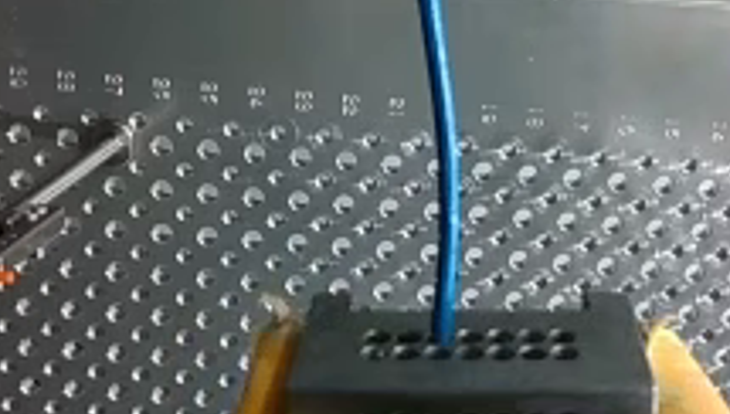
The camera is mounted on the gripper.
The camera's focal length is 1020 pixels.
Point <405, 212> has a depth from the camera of 45 cm.
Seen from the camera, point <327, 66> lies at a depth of 44 cm.
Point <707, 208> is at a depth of 44 cm.
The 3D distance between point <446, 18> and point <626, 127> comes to 9 cm.
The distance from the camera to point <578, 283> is 46 cm.
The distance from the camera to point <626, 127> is 43 cm.
